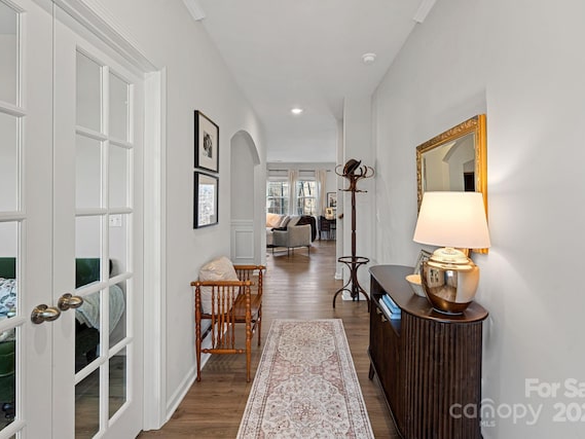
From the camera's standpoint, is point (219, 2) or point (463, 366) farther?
point (219, 2)

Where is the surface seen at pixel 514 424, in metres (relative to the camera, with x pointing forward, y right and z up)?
(1.31, 0.97, -0.89)

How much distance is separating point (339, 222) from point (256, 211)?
69.0 inches

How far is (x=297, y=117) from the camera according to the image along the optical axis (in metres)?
5.16

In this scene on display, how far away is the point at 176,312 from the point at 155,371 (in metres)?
0.37

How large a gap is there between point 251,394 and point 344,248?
96.2 inches

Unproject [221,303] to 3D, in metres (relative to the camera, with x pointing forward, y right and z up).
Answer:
(2.31, -0.53, -0.63)

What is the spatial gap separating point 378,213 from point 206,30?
8.68 feet

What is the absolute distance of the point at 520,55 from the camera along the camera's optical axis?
1.27m

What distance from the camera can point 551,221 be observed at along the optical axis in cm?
110

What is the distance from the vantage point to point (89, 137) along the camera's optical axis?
136 centimetres

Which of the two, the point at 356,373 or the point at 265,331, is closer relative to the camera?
the point at 356,373

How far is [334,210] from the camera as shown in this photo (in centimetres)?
1101

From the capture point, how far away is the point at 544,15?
1137 millimetres

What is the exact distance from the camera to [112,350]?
1.53 meters

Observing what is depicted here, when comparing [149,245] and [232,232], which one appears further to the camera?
[232,232]

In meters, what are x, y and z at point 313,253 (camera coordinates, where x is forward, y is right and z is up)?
(8.38, 0.58, -0.93)

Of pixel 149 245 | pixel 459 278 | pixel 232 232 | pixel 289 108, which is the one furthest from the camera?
pixel 232 232

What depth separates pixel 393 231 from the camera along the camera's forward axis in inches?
124

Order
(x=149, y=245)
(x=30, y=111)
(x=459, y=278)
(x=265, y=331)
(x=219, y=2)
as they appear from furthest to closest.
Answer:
(x=265, y=331) → (x=219, y=2) → (x=149, y=245) → (x=459, y=278) → (x=30, y=111)

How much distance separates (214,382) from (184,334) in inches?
17.6

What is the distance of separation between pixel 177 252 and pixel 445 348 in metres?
1.64

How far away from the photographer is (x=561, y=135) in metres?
1.06
